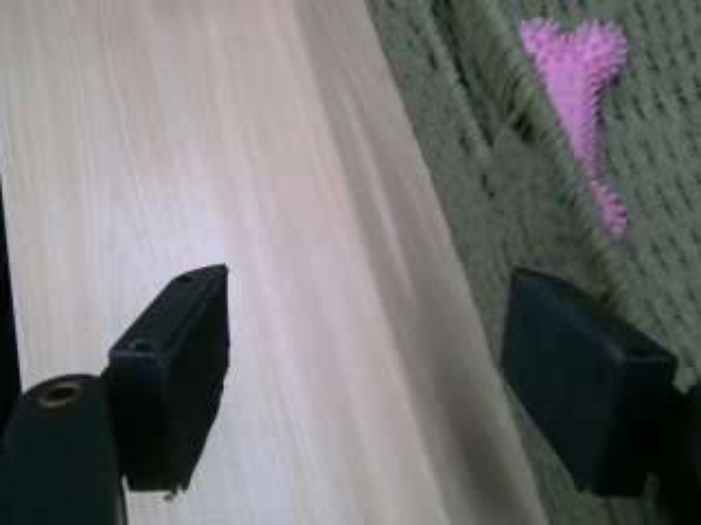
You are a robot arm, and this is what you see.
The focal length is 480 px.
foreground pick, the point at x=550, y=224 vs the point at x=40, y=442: point at x=40, y=442
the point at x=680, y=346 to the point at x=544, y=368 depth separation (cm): 13
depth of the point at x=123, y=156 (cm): 27
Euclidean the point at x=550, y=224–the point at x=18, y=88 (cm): 33
